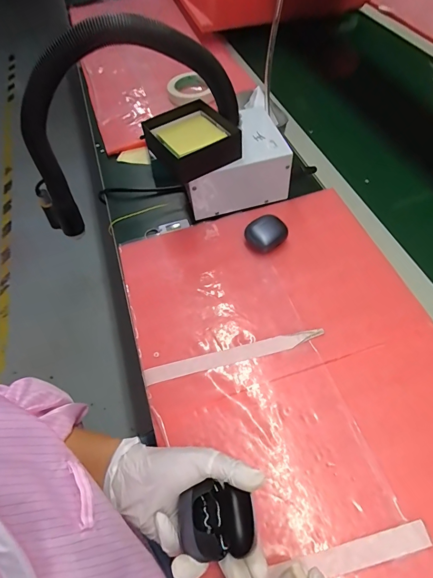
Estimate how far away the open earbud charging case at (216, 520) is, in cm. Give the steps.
Opposite edges: (211, 478), (211, 562)
True size ≈ 6.8 cm
Apparent size = 562 - 478 = 84 px
Focal length ≈ 350 px
Distance from the camera = focal length × true size / apparent size = 350 × 6.8 / 84 = 28.3 cm
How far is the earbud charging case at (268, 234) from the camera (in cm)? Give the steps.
Opposite edges: (248, 246), (282, 221)
True size ≈ 6.1 cm
Apparent size = √((282 - 248)² + (246 - 221)²) = 42 px
Distance from the camera = focal length × true size / apparent size = 350 × 6.1 / 42 = 50.8 cm
